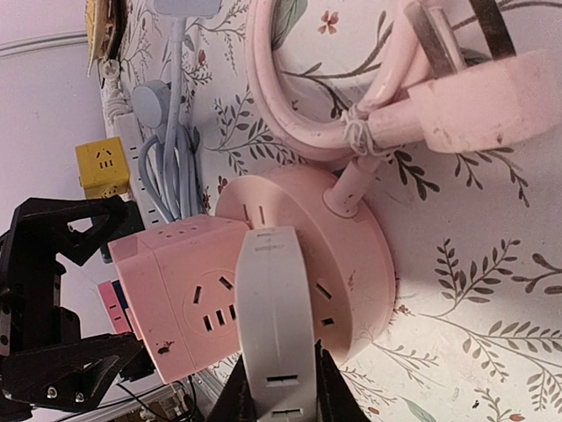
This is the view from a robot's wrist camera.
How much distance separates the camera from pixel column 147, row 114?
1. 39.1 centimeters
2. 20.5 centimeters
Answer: 2
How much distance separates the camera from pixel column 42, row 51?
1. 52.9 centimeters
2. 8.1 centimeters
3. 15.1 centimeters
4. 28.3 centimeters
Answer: 1
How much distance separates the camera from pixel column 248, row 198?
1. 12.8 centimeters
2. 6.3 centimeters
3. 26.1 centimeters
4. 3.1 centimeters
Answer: 1
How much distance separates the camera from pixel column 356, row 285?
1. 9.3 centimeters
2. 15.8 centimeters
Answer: 1
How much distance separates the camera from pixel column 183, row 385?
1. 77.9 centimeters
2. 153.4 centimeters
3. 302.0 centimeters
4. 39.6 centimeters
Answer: 1
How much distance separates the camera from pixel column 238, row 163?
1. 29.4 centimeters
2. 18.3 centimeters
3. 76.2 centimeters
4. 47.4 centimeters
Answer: 2
